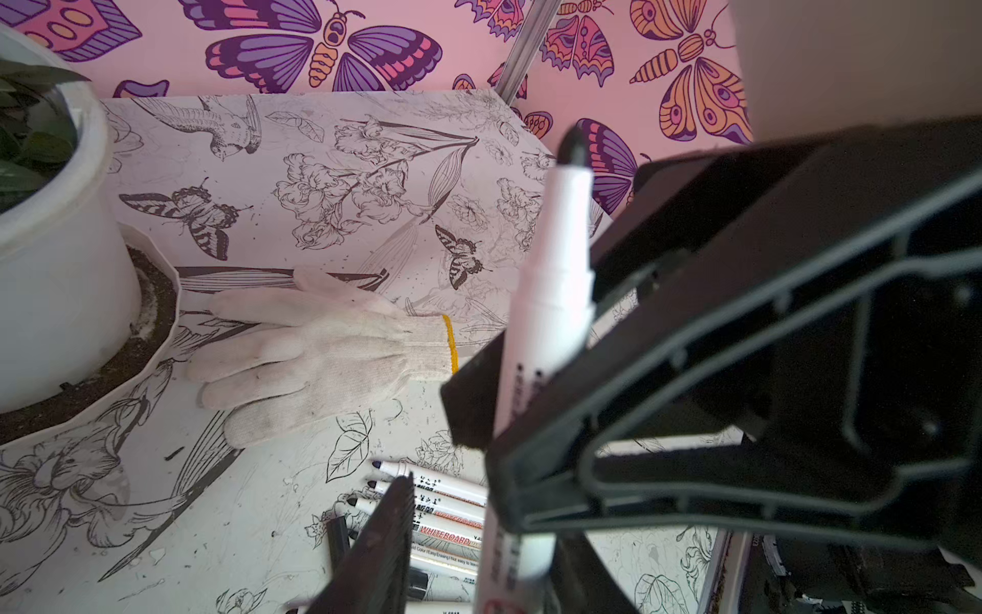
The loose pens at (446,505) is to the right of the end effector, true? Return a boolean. false
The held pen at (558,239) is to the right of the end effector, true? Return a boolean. true
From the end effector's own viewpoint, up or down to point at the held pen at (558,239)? up
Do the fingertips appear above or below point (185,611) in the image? above
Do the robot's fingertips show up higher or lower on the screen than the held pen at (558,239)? lower
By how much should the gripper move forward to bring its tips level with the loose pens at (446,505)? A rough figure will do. 11 centimeters
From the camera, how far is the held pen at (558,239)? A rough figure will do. 5 centimeters
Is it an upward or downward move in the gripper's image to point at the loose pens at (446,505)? down
